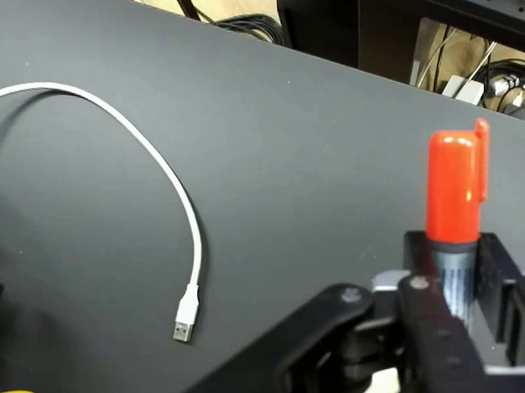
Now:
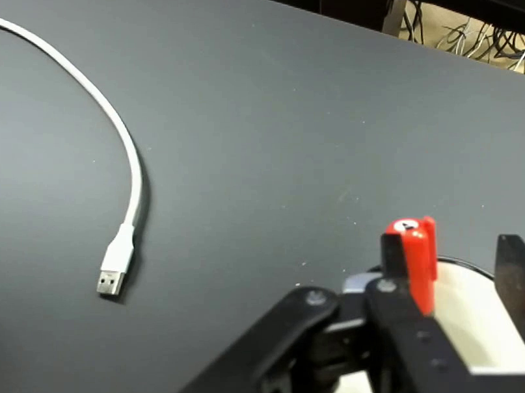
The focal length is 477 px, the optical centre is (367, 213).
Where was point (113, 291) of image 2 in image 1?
[185, 338]
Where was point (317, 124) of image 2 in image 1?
[344, 184]
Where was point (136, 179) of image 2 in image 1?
[197, 242]
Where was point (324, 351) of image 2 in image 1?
on the gripper
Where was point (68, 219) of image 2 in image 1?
[148, 276]
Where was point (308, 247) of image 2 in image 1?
hidden
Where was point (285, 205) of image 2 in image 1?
[316, 263]
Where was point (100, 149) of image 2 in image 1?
[167, 213]
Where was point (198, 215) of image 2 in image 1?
[246, 272]
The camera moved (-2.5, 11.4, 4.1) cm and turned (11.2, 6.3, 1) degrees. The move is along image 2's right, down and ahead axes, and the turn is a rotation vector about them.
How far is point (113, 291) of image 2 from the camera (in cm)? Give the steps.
Match in image 1: (185, 338)
Lens distortion: small
Corrected for the turn = (185, 338) rotated by (-11.2, -6.3, -1) degrees = (108, 459)
Shift in y = 459 - 291 = 168 px
Pixels from centre = 459 - 213 = 246 px
Depth = (focal length * move down - pixels from centre * move ahead) / shift = (477 * 11.4 - 246 * 4.1) / 168 = (5437.8 - 1008.6) / 168 = 4429.2 / 168 = 26.4 cm
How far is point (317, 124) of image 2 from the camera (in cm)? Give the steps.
Match in image 1: (344, 184)
Lens distortion: small
Corrected for the turn = (344, 184) rotated by (-11.2, -6.3, -1) degrees = (291, 279)
Shift in y = 279 - 124 = 155 px
Pixels from centre = 279 - 213 = 66 px
Depth = (focal length * move down - pixels from centre * move ahead) / shift = (477 * 11.4 - 66 * 4.1) / 155 = (5437.8 - 270.6) / 155 = 5167.2 / 155 = 33.3 cm
